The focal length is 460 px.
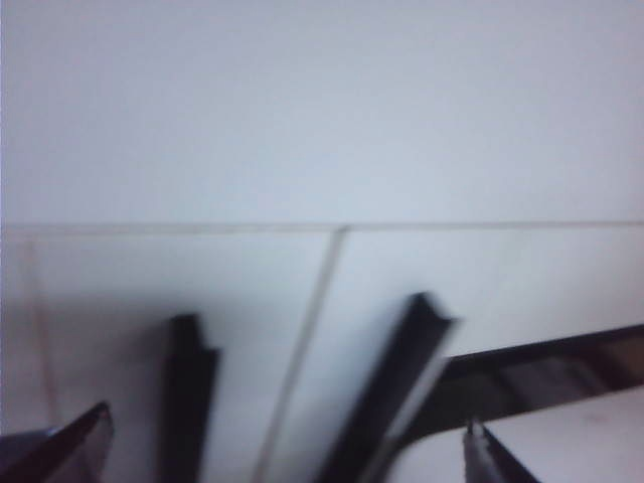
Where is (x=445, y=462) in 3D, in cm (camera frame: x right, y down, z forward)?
(5.0, 9.5, 19.9)

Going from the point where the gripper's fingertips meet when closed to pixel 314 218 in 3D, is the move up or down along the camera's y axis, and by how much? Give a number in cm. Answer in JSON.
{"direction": "up", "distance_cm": 4.4}

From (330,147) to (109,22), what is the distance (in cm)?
5.0

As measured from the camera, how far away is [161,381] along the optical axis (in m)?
0.14

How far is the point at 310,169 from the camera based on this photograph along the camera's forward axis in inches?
4.24

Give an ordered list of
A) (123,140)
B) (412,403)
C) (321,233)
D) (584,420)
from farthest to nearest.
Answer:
1. (584,420)
2. (412,403)
3. (321,233)
4. (123,140)

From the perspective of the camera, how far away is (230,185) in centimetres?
10.2

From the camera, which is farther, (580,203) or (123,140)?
(580,203)

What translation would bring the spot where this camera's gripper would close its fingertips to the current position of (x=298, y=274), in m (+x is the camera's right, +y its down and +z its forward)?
(0.000, -0.029, 0.034)

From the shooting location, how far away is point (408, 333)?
15.0cm

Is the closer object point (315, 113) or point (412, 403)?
point (315, 113)

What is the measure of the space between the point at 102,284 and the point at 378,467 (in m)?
0.14

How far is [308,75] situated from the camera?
3.67 inches

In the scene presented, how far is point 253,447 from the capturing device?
0.18 meters

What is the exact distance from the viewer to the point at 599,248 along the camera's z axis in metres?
0.18

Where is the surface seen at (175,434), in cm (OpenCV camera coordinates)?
(-4.4, 5.4, 12.9)

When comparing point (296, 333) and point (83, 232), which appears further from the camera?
point (296, 333)

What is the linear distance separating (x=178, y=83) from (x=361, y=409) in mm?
137

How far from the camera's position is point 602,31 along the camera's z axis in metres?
0.12

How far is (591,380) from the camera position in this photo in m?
0.26

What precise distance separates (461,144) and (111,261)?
0.299 ft

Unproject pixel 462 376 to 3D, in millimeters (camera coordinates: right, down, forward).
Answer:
(60, 61, 208)

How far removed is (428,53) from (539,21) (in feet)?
0.10

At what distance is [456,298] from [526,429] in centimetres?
10.2

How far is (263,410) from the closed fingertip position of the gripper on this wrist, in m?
0.08

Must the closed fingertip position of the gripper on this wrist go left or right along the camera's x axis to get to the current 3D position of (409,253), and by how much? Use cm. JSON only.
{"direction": "right", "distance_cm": 3.4}

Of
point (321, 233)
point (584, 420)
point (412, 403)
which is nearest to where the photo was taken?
point (321, 233)
